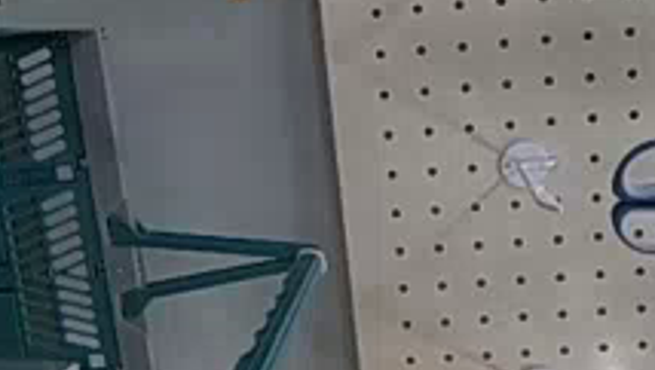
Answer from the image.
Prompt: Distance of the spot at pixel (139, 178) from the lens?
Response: about 0.55 metres

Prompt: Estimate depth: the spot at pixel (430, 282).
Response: about 0.50 metres

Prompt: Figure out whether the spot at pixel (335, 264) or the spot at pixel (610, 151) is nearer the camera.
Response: the spot at pixel (610, 151)

